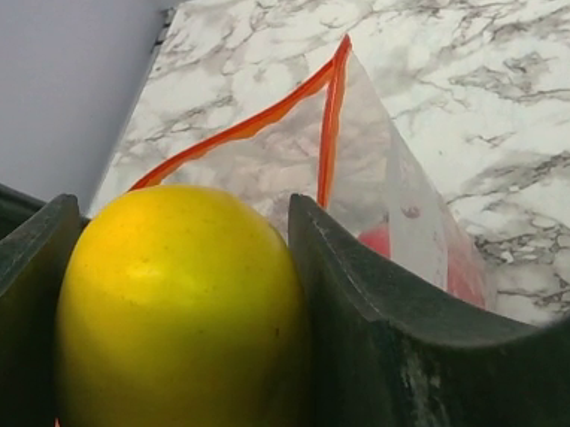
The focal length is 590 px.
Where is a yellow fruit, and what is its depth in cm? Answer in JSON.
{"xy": [184, 344], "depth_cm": 9.3}
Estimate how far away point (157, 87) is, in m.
0.730
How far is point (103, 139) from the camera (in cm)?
77.7
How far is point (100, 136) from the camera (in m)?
0.773
